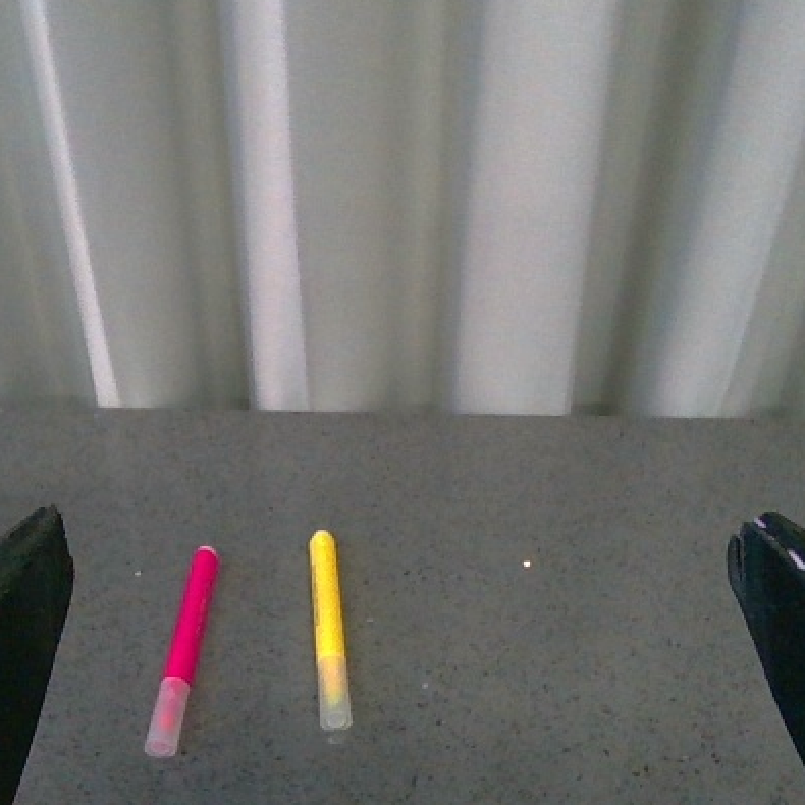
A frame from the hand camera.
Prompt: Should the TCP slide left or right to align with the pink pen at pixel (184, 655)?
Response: Pretty sure it's left.

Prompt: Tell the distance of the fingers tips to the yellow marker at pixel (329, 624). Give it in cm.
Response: Close to 36.8 centimeters.

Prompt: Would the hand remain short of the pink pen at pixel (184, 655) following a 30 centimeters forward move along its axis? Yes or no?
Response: no

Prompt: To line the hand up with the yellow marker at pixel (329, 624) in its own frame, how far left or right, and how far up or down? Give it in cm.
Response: Move the gripper 0.6 centimeters to the left and 28.2 centimeters down.

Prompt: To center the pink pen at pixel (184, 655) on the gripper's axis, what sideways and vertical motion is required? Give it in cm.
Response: In the tool frame, pointing the fingers straight at the pink pen at pixel (184, 655) calls for a shift of 8.2 centimeters to the left and 28.3 centimeters down.

